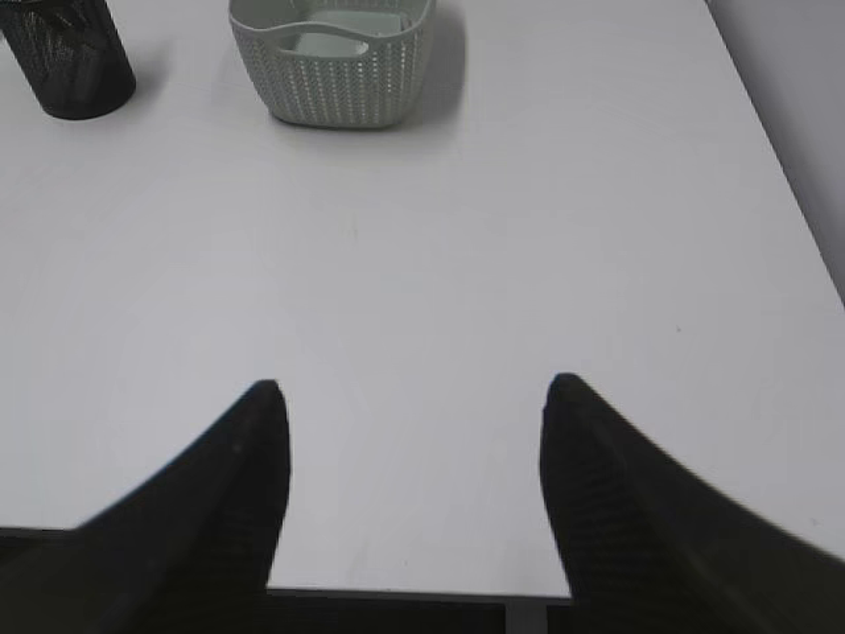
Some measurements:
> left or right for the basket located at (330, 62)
left
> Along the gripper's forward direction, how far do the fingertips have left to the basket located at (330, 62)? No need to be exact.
about 39cm
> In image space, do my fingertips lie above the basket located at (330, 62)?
no
